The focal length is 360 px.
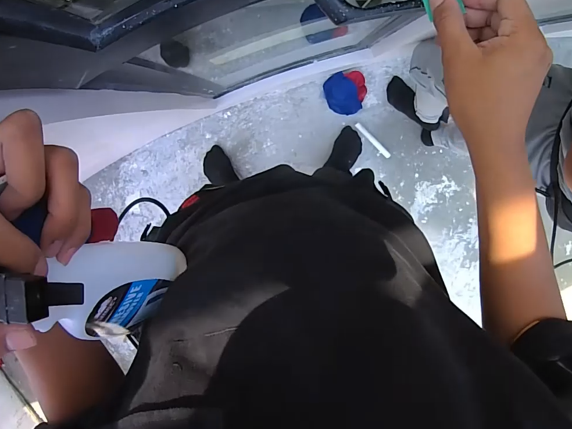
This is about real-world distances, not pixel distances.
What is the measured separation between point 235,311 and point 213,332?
0.073 feet

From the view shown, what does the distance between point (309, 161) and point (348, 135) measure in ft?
0.54

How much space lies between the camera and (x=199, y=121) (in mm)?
1190

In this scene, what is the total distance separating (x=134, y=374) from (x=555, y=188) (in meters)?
0.58

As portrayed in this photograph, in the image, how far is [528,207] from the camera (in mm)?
229

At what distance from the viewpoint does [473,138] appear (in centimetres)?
22.4

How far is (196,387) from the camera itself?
0.20 meters

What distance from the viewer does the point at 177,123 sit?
3.877 feet

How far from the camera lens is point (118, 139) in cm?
118.3

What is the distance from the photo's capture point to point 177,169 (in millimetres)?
1247

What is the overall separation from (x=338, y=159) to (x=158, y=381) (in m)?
1.09

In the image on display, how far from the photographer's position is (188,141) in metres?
1.22

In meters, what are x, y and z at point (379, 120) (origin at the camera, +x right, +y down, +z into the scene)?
(0.324, -0.343, 1.220)

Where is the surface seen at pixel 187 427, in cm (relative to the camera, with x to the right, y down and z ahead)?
(-5.7, 10.9, 16.1)

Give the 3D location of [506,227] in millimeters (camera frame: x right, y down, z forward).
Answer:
(167, 6, 237)

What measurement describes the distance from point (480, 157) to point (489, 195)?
1.30 inches

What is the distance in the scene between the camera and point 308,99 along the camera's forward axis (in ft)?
3.93
